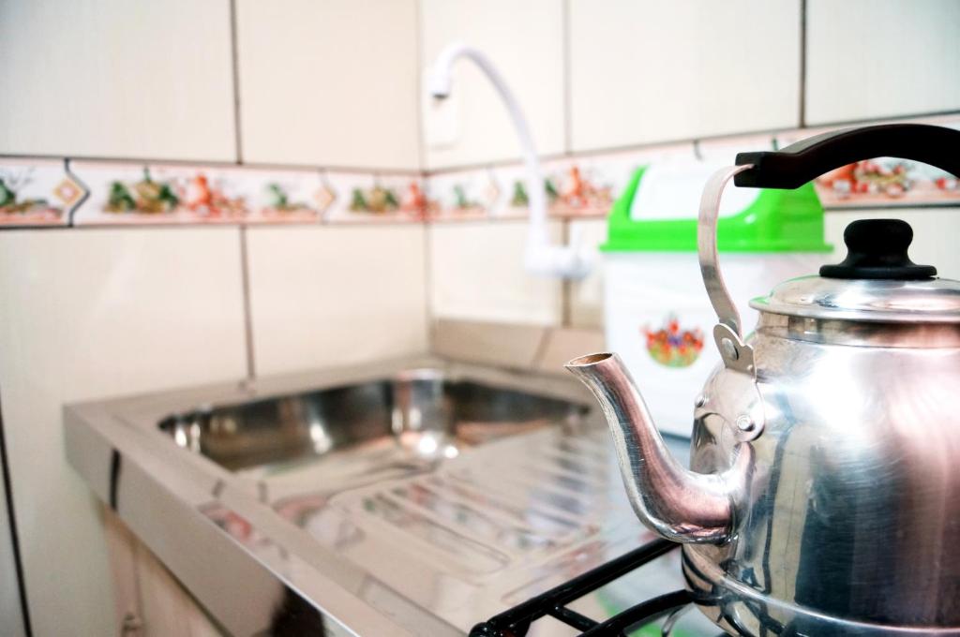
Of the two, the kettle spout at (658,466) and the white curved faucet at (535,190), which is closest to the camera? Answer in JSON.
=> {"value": "kettle spout"}
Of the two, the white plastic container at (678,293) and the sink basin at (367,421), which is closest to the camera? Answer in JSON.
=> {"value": "white plastic container"}
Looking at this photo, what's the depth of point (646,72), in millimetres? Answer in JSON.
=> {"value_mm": 927}
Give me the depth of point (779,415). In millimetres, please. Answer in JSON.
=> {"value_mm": 509}
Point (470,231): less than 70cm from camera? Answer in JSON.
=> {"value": false}
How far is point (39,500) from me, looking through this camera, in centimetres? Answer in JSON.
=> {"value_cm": 93.6}
